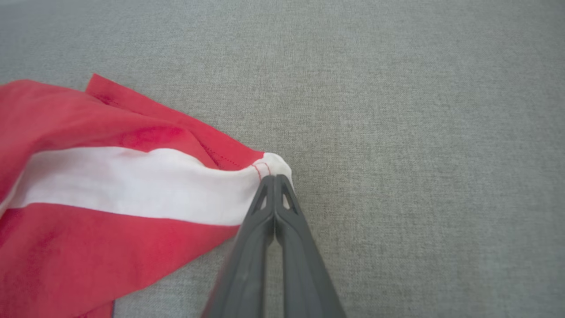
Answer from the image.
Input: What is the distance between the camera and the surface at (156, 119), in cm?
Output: Roughly 13cm.
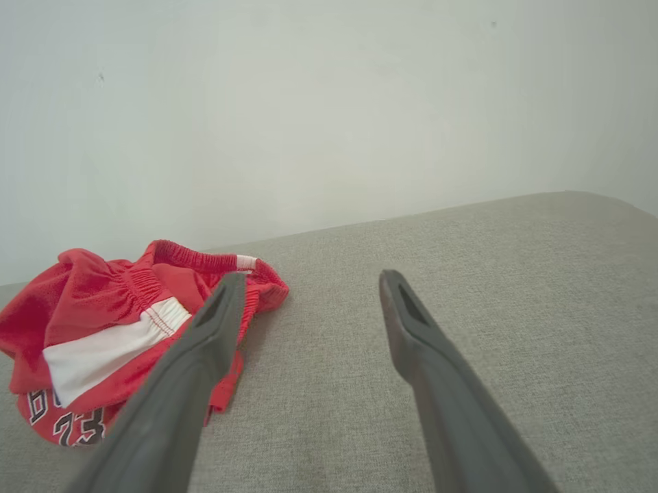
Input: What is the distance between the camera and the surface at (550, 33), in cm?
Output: Roughly 48cm.
